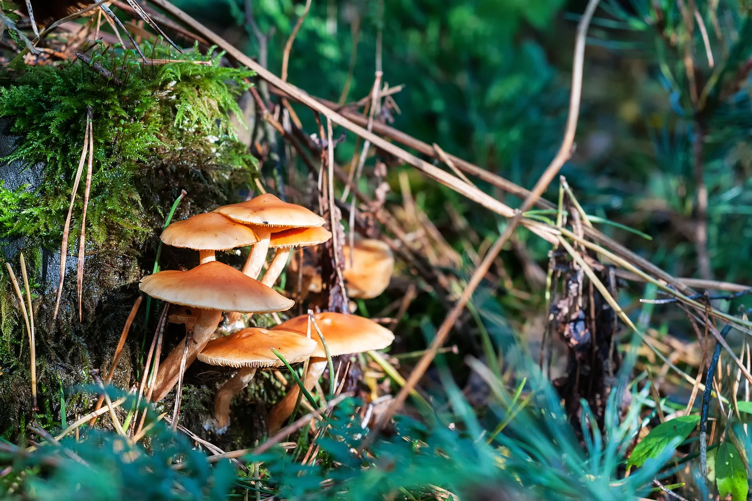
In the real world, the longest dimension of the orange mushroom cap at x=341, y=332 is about 4.7 cm.
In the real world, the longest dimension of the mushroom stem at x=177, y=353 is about 4.0 cm.
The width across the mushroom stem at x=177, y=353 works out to 0.8 cm.
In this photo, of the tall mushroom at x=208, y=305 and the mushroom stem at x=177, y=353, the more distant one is the mushroom stem.
